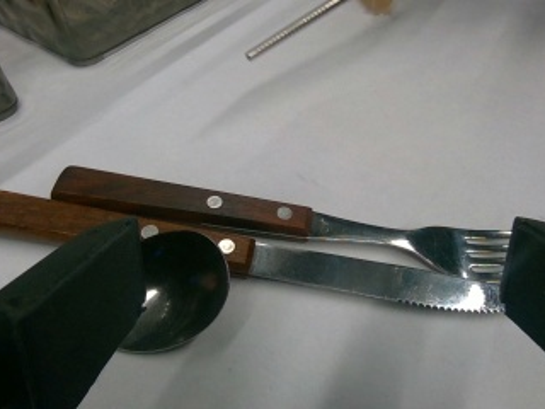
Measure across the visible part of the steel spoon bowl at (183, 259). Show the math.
Physical size ≈ 3.6 cm
Edges: (167, 349), (192, 233)
Apparent size = √((192 - 167)² + (349 - 233)²) = 119 px
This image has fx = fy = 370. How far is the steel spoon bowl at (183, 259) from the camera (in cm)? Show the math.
Depth = focal length × physical size / apparent size = 370 × 3.6 / 119 = 11.2 cm
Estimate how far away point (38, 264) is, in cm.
6.6
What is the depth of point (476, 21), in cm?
27.6
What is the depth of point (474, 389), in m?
0.12
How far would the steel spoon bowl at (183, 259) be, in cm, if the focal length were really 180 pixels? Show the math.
Depth = focal length × physical size / apparent size = 180 × 3.6 / 119 = 5.4 cm
